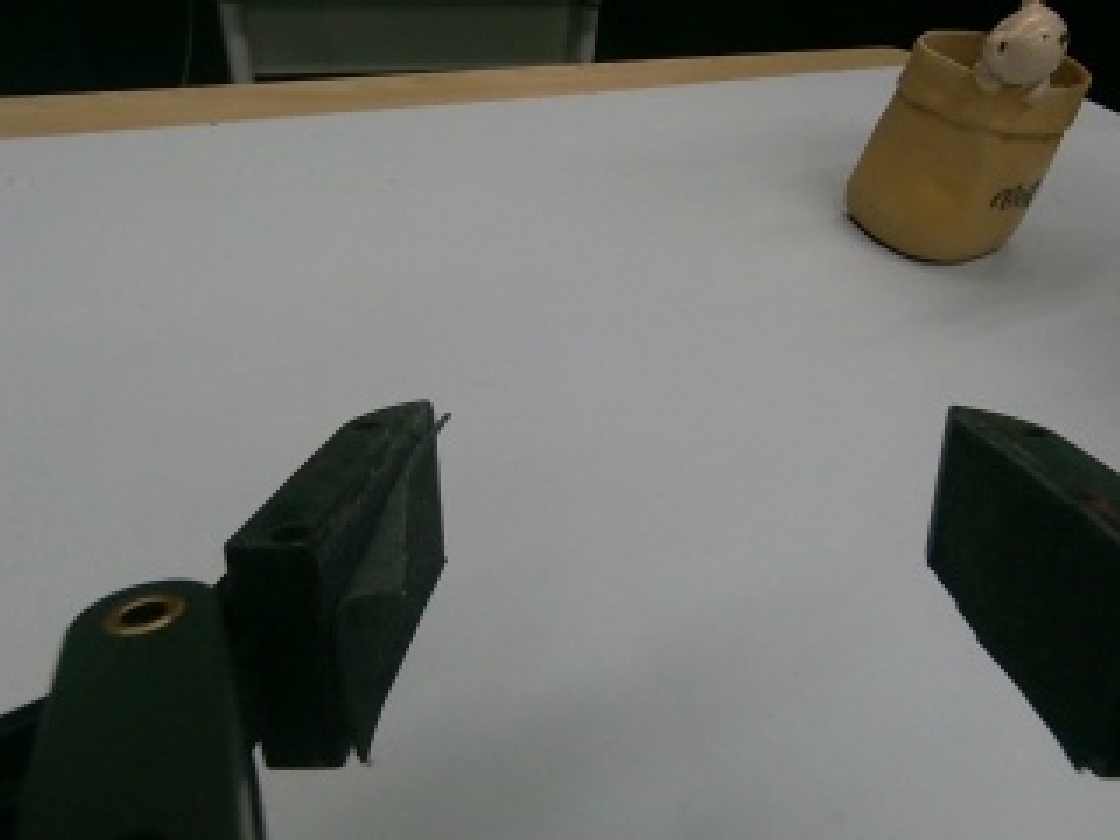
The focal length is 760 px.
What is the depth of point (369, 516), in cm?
7.7
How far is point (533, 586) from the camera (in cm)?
18.6
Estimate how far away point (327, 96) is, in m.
0.43
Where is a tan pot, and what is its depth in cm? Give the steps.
Pixel: (960, 148)
Edge pixels: (889, 108), (1036, 180)
Apparent size = sqrt((1036 - 889)^2 + (180 - 108)^2) = 164 px
Physical size ≈ 6.9 cm
Depth = focal length * physical size / apparent size = 760 * 6.9 / 164 = 32.0 cm
